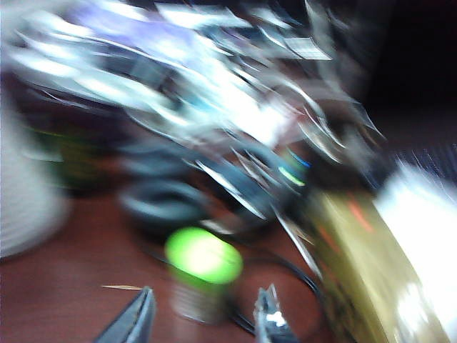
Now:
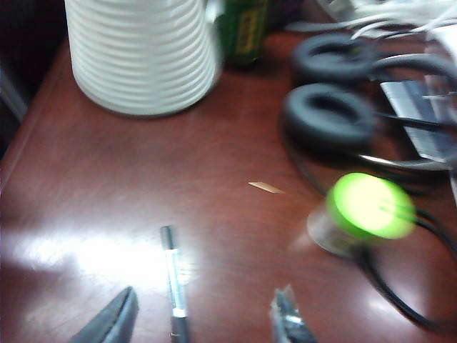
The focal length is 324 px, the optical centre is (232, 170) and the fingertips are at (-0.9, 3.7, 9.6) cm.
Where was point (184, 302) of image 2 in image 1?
out of view
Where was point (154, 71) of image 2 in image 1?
out of view
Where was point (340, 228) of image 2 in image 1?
[199, 290]
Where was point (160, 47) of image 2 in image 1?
out of view
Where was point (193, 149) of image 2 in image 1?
[52, 278]
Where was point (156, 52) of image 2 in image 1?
out of view
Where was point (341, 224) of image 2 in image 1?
[196, 284]
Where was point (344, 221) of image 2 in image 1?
[196, 279]
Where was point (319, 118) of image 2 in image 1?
[157, 207]
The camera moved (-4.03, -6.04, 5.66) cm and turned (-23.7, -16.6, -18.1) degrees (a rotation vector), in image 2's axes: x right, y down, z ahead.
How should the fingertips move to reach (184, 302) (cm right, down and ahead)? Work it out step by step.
Same point in image 1: out of view, so can't triangulate
Estimated depth ≈ 28.0 cm
Right of the camera = (x − centre x) × depth / focal length = (184 − 232) × 28.0 / 324 = -4.1 cm
Down from the camera = (y − centre y) × depth / focal length = (302 − 170) × 28.0 / 324 = 11.4 cm
From the fingertips = (right, down, depth) − fingertips = (-4.1, 11.4, 28.0) − (-0.9, 3.7, 9.6) = (-3.2, 7.7, 18.4) cm
Between the fingers? no
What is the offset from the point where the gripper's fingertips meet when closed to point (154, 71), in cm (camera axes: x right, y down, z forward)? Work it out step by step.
Same point in image 1: out of view, so can't triangulate
Estimated depth ≈ 31.9 cm
Right of the camera = (x − centre x) × depth / focal length = (154 − 232) × 31.9 / 324 = -7.7 cm
Down from the camera = (y − centre y) × depth / focal length = (71 − 170) × 31.9 / 324 = -9.7 cm
From the fingertips = (right, down, depth) − fingertips = (-7.7, -9.7, 31.9) − (-0.9, 3.7, 9.6) = (-6.8, -13.4, 22.3) cm
Between the fingers? no
